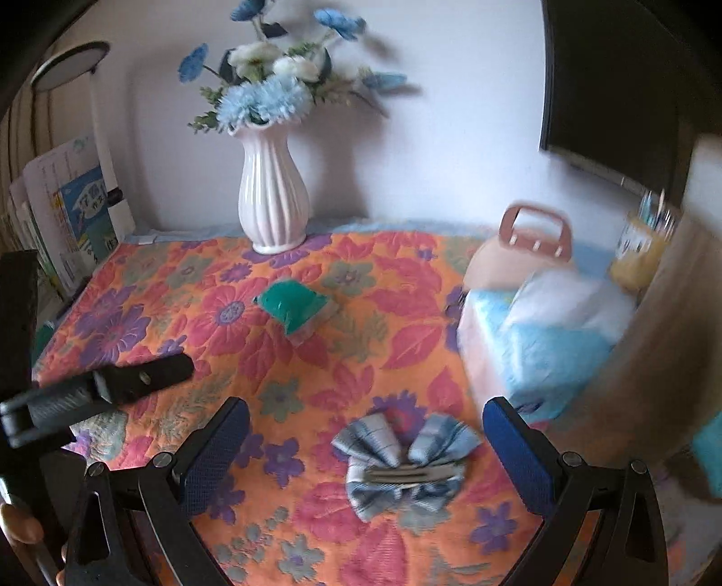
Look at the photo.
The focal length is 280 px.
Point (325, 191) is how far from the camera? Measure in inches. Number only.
16.4
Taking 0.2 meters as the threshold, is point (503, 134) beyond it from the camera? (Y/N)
Y.
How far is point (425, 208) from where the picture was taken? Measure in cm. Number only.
42.5
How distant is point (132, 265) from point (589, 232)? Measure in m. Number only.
0.852
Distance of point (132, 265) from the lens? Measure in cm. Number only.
35.1
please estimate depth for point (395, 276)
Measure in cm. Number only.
31.1
